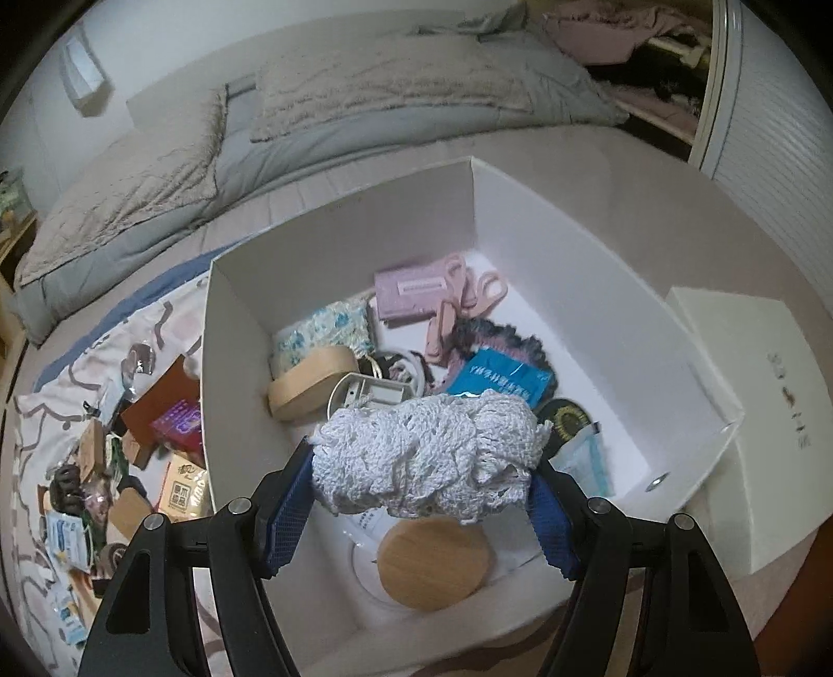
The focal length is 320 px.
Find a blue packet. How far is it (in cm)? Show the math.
Position in the image: (490, 370)
Edges: (461, 369), (547, 383)
Apparent size = sqrt((547 - 461)^2 + (383 - 369)^2) = 87 px
Actual size: about 6.6 cm
Depth = focal length * actual size / apparent size = 320 * 6.6 / 87 = 24.3 cm
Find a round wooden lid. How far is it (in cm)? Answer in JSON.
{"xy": [432, 563], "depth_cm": 15.9}
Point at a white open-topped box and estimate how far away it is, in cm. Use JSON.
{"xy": [623, 355], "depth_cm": 19.7}
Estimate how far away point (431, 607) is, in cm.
15.2
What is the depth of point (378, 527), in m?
0.184
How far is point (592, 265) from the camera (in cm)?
19.2
